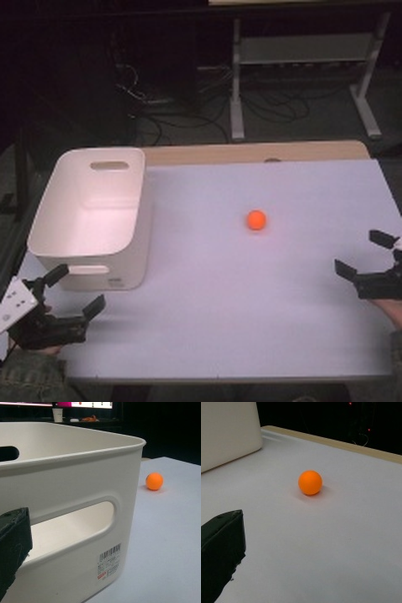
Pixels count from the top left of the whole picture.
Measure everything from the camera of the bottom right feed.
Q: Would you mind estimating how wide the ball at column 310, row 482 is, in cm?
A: 3.8
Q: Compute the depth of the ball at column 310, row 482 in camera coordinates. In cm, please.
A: 28.7
